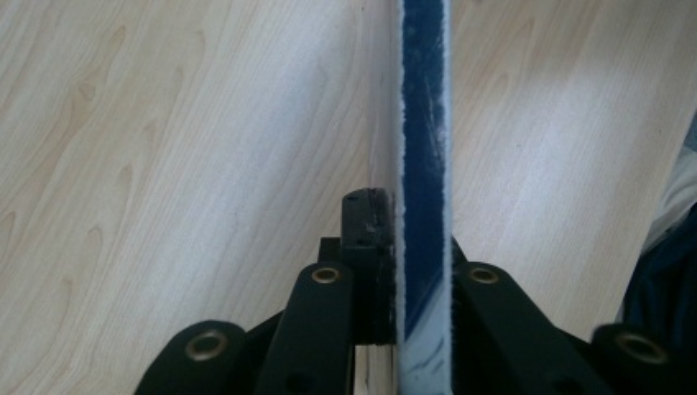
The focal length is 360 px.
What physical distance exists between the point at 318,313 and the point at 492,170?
0.226 meters

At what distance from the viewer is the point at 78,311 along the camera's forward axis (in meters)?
0.255

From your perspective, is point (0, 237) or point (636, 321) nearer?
point (0, 237)

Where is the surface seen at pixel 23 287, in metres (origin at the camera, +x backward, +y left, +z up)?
(-0.258, 0.236, -0.065)

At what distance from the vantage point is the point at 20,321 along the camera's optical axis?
255 mm

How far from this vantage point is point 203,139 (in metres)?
0.266

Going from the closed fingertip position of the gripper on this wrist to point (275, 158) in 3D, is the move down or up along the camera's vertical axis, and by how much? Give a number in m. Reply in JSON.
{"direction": "up", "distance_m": 0.036}

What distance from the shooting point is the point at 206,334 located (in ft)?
0.203

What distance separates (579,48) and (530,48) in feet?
0.120

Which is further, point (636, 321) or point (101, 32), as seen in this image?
point (636, 321)

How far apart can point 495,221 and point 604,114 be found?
0.373ft

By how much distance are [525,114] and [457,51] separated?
2.69 inches

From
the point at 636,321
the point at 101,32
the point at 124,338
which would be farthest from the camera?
the point at 636,321

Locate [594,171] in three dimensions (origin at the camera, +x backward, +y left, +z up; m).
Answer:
(-0.256, -0.177, 0.019)

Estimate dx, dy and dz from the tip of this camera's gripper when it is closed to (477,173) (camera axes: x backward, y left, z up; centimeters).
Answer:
(-14.5, -8.4, 2.5)

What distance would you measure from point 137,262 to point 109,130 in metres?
0.102

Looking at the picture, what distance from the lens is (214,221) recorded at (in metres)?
0.259

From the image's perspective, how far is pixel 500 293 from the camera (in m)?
0.069

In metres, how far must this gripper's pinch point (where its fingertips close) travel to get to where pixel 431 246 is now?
0.060

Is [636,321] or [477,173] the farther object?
[636,321]

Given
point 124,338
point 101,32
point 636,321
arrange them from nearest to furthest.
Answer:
point 124,338, point 101,32, point 636,321

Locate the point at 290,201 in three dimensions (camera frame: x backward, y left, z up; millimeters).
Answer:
(-260, 43, -3)

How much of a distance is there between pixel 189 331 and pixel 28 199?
0.964 feet

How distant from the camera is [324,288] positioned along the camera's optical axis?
2.84 inches

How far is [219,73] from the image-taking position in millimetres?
272

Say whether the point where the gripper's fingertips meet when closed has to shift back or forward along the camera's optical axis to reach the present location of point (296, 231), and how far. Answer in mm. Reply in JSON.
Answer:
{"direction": "forward", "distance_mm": 144}

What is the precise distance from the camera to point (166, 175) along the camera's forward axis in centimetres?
26.4
